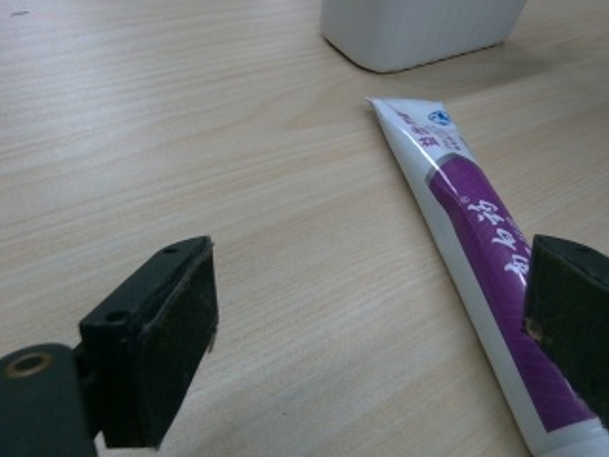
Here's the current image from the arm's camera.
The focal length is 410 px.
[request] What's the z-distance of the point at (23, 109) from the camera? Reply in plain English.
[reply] Roughly 19.7 cm from the viewpoint.
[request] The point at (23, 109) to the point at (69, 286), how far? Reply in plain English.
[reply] Around 10.3 cm, point to point.
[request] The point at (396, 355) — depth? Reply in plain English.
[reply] The camera is 13.9 cm from the point at (396, 355).
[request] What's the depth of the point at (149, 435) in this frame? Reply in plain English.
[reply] It's 6.9 cm away.
